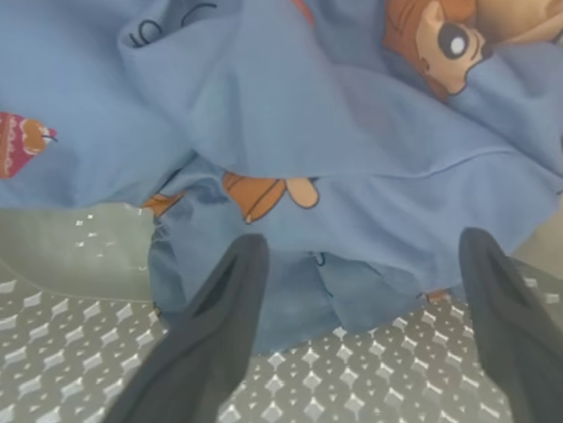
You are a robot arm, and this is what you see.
<question>Tell me the distance between the camera and the blue clothes at pixel <300, 109>.</question>
<answer>I'd estimate 4.2 in.</answer>
<question>Point <277, 71> and the blue clothes at pixel <300, 109>: distance?</question>
<answer>approx 0.4 in</answer>
<question>Which object, point <288, 179> or point <426, 338>, has more distance to the camera?</question>
<answer>Point <426, 338>, I'd say.</answer>
<question>From point <259, 36>, how far is point <496, 132>?</question>
<answer>Just about 2.3 in.</answer>
<question>I'd like the distance from the camera to point <178, 47>.</question>
<answer>Close to 4.5 in.</answer>
<question>Does point <277, 71> lie farther from the camera than point <99, 382>? (yes/no)</question>
<answer>No.</answer>
<question>How far is point <426, 338> away from point <288, 179>?</question>
<answer>Roughly 3.5 in.</answer>
<question>If I'm looking through this camera, how far away is point <259, 36>?</question>
<answer>The camera is 4.3 in from point <259, 36>.</answer>
